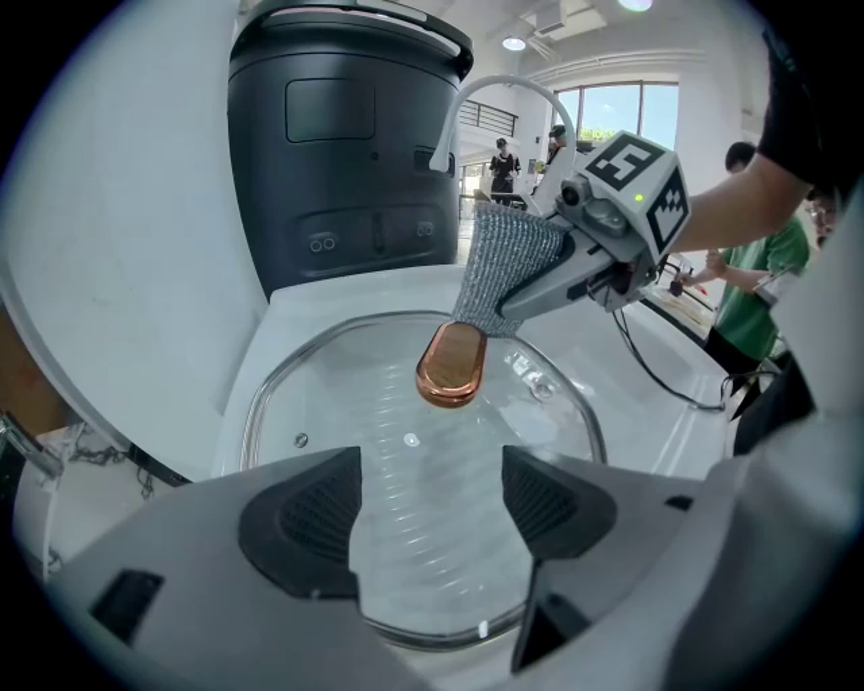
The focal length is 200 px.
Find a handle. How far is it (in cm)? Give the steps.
Location: (450, 363)
Opposite edges: (420, 359), (482, 370)
Apparent span = √((482 − 420)² + (370 − 359)²) = 63 px
True span ≈ 3.8 cm
Depth = focal length × true span / apparent span = 200 × 3.8 / 63 = 12.1 cm
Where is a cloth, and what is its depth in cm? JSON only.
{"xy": [502, 263], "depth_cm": 15.5}
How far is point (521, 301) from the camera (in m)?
0.161
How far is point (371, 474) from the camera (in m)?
0.149
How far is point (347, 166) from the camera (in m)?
0.286
